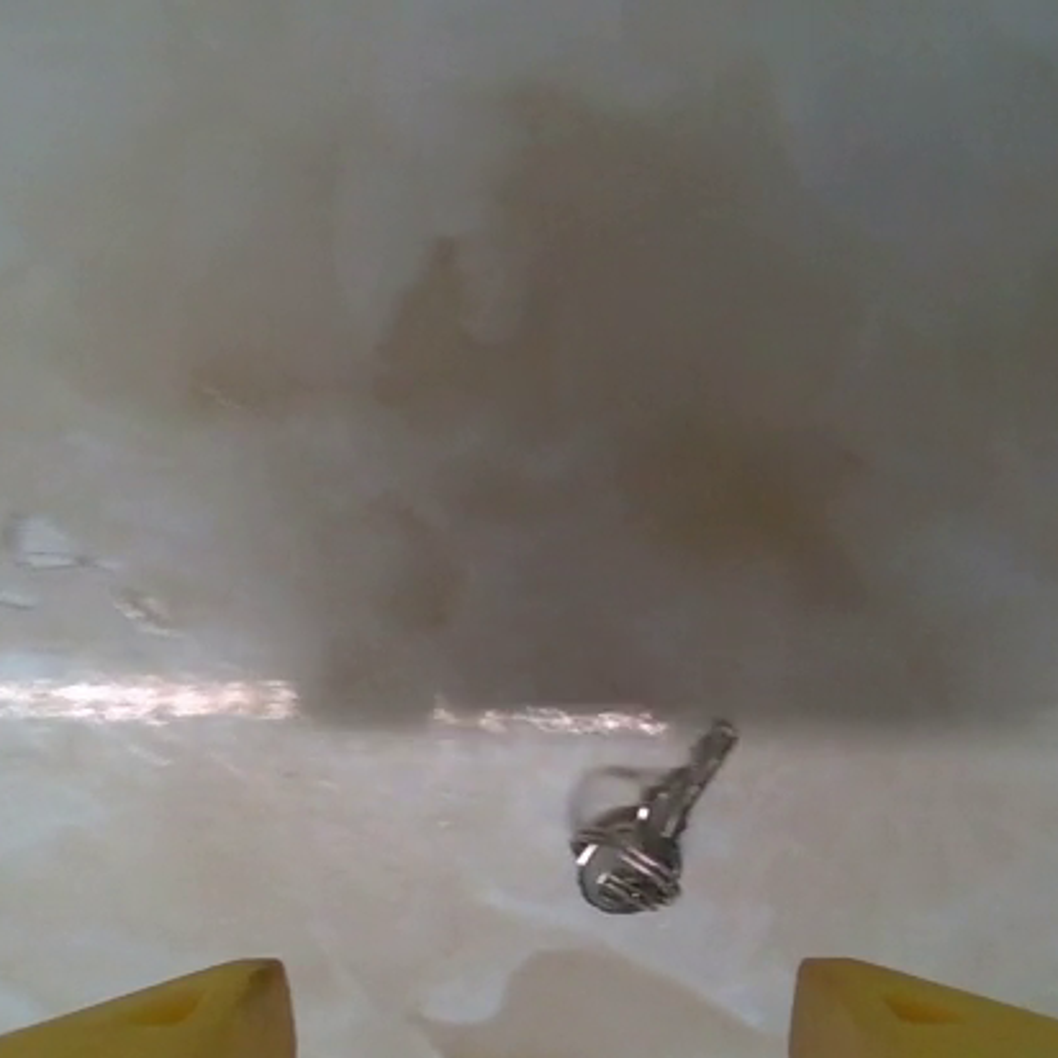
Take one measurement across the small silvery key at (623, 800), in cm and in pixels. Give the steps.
Actual span ≈ 1.5 cm
Edges: (578, 783), (686, 824)
Span in pixels = sqrt((686 - 578)^2 + (824 - 783)^2) = 116 px
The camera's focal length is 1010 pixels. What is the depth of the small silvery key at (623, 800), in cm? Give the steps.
Distance = focal length * actual span / span in pixels = 1010 * 1.5 / 116 = 13.1 cm
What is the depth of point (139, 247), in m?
0.11
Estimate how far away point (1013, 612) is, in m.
0.12
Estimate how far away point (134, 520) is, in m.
0.12
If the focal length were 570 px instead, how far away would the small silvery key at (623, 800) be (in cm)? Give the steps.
Distance = focal length * actual span / span in pixels = 570 * 1.5 / 116 = 7.4 cm
